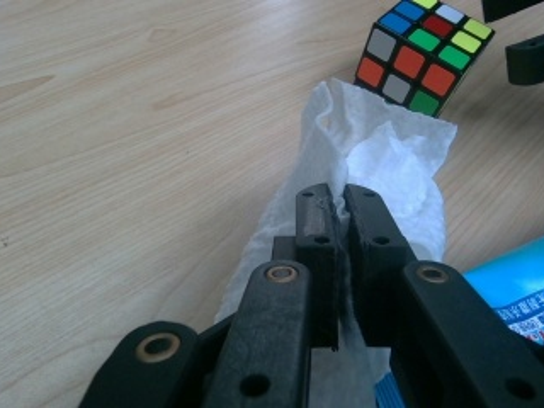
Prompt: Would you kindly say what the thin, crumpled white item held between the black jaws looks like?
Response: A wipe or tissue

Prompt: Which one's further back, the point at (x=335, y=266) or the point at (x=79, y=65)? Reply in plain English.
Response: Of the point at (x=335, y=266) and the point at (x=79, y=65), the one farther from the camera is the point at (x=79, y=65).

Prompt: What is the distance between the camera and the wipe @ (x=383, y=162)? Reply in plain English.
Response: The estimated depth of the wipe @ (x=383, y=162) from the camera is 0.127 metres.

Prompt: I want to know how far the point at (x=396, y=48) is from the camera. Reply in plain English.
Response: The distance from the camera to the point at (x=396, y=48) is 0.196 metres.

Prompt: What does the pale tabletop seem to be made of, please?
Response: Wood or wood-look laminate

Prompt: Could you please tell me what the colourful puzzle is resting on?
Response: It is resting on the light wood-grain surface.

